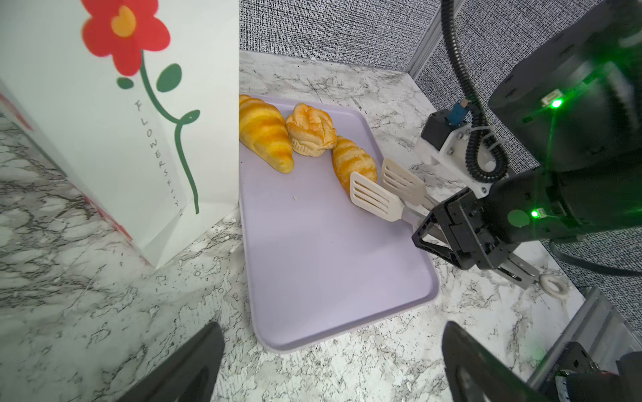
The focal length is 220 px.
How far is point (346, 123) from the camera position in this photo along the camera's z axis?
46.7cm

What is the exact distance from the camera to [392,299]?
0.306 m

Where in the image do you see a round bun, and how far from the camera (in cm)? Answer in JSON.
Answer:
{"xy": [312, 131], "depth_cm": 36.0}

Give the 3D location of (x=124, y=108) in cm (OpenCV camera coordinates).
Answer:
(-11.2, -4.9, 12.1)

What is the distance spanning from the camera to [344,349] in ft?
0.846

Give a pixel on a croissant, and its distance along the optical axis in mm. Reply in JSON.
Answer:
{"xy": [265, 134], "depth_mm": 323}

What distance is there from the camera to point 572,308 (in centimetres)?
43.1

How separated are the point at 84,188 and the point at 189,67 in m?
0.089

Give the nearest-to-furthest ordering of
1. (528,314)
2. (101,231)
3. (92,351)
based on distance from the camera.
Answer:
(92,351) < (101,231) < (528,314)

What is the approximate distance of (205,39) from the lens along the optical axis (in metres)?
0.131

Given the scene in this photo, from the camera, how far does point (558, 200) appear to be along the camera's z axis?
16.2 centimetres

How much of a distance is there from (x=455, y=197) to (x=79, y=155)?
277mm

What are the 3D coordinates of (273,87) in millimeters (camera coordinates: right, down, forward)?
(-115, -223, 449)

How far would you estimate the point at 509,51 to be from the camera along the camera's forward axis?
0.552 metres

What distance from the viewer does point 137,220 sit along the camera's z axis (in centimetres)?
17.1

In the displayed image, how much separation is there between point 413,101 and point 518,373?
596mm

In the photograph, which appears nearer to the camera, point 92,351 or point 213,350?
point 213,350

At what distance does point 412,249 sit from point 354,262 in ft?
0.354

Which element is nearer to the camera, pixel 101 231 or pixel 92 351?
pixel 92 351
